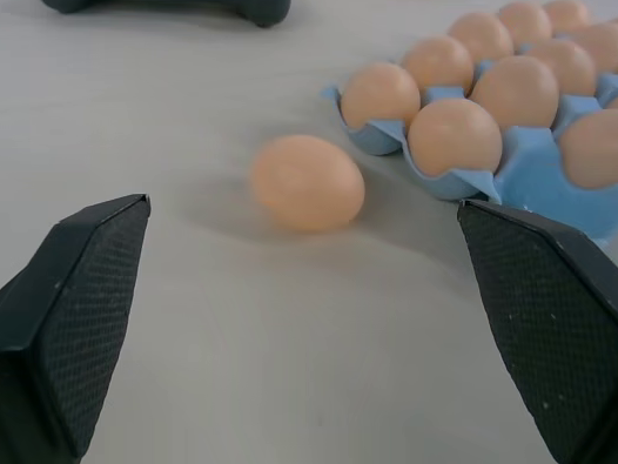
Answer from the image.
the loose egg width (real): 4.6 centimeters
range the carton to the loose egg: 9.8 centimeters
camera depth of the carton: 19.1 centimeters
